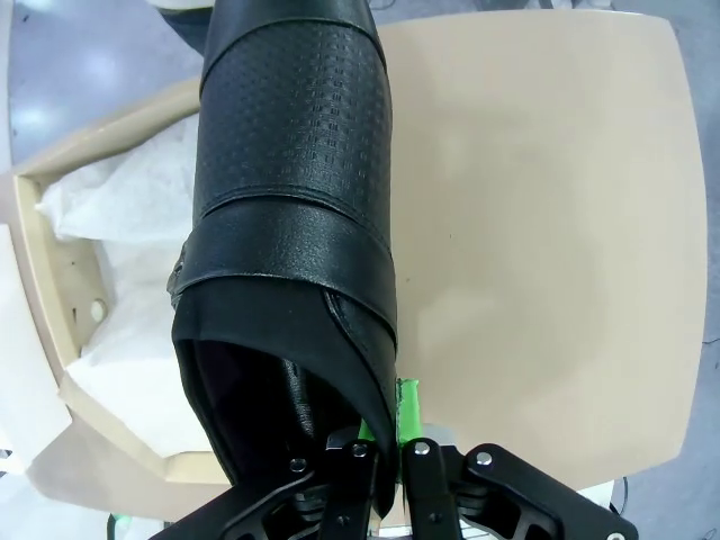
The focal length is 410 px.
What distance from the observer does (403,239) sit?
15.66 inches

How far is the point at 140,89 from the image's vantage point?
1282 millimetres

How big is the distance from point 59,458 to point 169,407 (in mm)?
431

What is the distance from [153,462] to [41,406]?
207 mm

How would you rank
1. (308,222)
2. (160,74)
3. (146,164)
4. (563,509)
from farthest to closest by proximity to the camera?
(160,74) > (146,164) > (308,222) > (563,509)

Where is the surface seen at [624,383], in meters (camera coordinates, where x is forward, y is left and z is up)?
(0.411, -0.326, -0.126)

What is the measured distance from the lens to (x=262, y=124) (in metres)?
0.11

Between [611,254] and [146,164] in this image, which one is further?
[611,254]

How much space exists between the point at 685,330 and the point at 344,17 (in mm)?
516

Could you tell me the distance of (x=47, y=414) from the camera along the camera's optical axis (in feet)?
1.50

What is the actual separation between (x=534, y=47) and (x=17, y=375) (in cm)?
75.9

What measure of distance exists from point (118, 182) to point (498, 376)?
433mm

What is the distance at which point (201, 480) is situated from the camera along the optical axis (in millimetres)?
453

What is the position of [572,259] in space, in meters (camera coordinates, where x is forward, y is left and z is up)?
(0.385, -0.223, 0.021)

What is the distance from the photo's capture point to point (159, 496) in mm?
524

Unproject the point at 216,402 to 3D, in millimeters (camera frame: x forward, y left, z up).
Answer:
(113, 43, -37)

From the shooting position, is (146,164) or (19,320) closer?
(146,164)

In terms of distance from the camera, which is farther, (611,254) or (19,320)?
(19,320)

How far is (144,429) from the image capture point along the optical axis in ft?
1.37

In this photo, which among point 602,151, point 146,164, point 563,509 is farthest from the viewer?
point 602,151

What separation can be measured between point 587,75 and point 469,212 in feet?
0.66

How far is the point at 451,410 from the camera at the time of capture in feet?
1.44

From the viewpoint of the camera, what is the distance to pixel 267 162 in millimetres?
103
